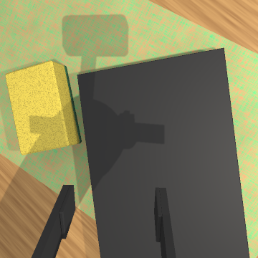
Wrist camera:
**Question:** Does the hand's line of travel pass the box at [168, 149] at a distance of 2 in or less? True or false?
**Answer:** False

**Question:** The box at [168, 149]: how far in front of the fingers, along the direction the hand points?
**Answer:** About 0.168 m along the axis.

